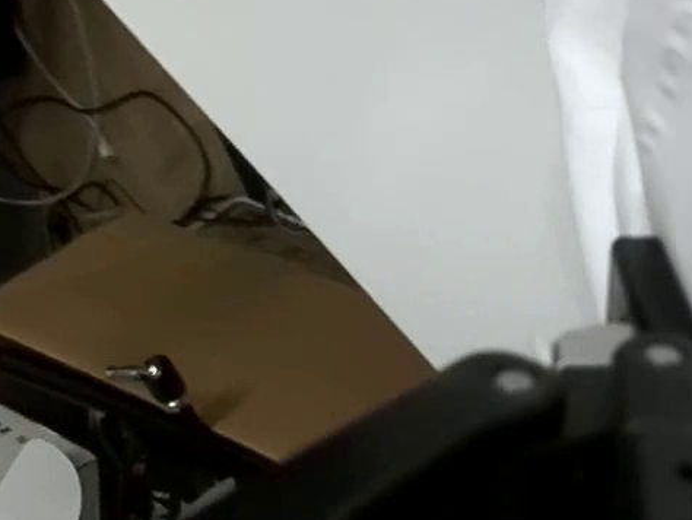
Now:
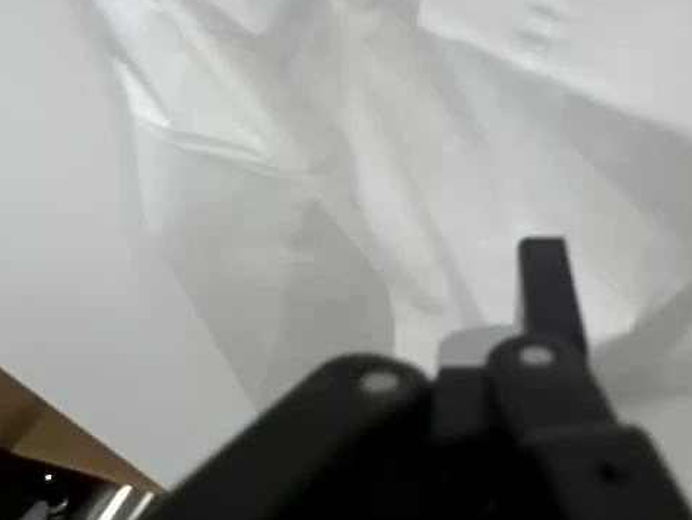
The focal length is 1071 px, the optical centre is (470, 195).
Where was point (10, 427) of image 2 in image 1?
[216, 405]
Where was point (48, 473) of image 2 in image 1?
[235, 452]
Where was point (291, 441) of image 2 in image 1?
on the gripper
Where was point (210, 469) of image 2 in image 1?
on the gripper
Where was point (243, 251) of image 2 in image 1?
hidden
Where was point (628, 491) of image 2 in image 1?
on the gripper
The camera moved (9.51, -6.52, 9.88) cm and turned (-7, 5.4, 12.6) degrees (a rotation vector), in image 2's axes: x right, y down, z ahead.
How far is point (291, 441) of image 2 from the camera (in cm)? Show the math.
Match in image 1: it moves with the camera, so can't triangulate
Depth by eye ≈ 10.8 cm
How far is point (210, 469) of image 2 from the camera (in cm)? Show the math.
Match in image 1: it moves with the camera, so can't triangulate
Depth by eye ≈ 10.4 cm
